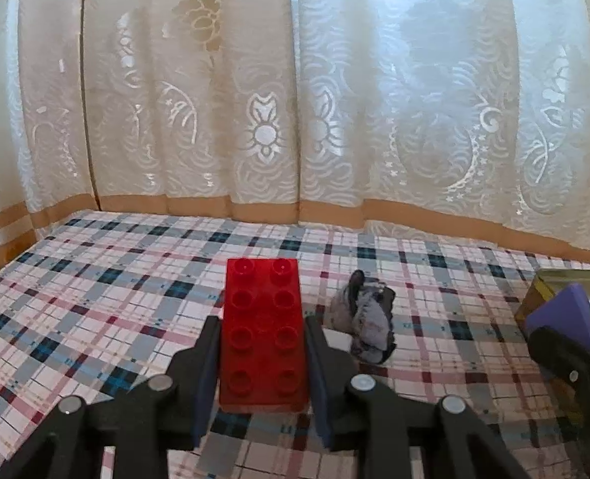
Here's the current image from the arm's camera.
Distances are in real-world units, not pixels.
The distance from the point at 272,435 to the point at 314,304 is 12.6 cm.
The camera sees the point at 299,10 at a depth of 25.3 cm.
From the viewpoint of this photo, the point at 272,435 is 14.9 cm away.
The point at 115,369 lies at roughly 17.5 cm from the camera.
The point at 490,362 appears at a camera distance of 19.6 cm.
Between the point at 494,376 and the point at 300,134, the one that lies farther from the camera is the point at 300,134.
